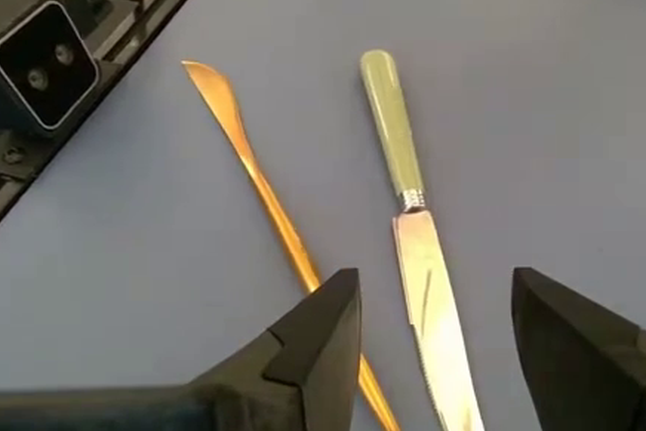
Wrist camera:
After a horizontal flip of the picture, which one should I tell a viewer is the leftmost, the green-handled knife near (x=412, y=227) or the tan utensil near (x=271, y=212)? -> the green-handled knife
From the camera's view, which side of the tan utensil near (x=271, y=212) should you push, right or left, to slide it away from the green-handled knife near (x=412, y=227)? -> right
